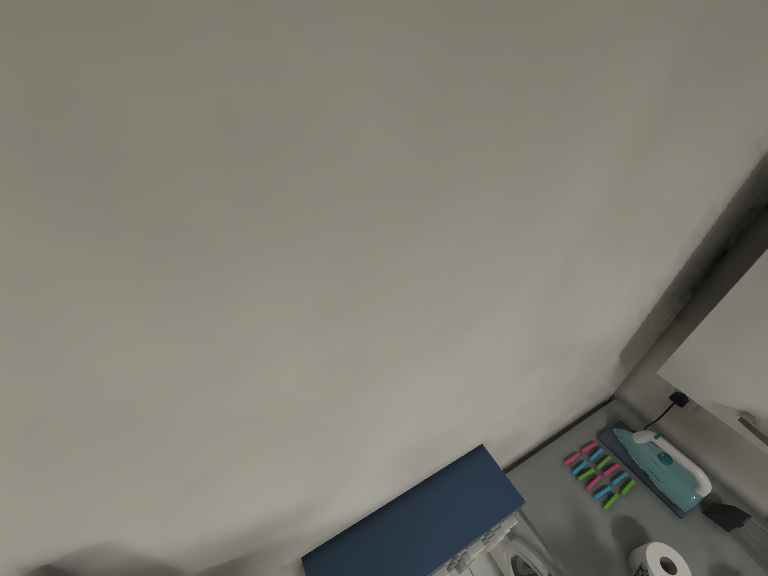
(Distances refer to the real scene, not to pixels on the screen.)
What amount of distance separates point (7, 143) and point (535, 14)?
1.042ft

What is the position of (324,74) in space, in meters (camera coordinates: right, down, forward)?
(-0.035, -0.125, 0.191)

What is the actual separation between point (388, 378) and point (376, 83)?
1.094 feet

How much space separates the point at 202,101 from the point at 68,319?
0.517 feet

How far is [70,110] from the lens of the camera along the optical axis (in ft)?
0.49

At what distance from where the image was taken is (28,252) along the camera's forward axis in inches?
6.84

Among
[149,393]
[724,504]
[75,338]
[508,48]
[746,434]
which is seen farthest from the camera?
[724,504]

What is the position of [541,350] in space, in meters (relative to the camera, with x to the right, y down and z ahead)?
(0.313, 0.124, 0.648)

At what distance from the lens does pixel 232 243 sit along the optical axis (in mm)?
224

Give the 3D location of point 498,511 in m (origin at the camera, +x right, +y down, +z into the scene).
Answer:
(0.258, 0.505, 0.736)

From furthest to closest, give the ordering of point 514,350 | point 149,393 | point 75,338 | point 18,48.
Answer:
point 514,350 → point 149,393 → point 75,338 → point 18,48

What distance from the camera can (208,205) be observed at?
7.97 inches

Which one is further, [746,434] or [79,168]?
[746,434]

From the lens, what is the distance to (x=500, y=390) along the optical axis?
67.1cm

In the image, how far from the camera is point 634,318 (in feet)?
2.77

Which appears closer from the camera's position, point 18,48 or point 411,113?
point 18,48

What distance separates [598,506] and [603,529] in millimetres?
64

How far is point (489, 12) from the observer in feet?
0.71

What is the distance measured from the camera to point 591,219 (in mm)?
439

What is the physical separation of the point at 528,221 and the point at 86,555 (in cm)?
60.0

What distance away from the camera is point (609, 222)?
46.9 cm

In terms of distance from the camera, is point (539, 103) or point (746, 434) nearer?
point (539, 103)

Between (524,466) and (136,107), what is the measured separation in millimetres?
1410
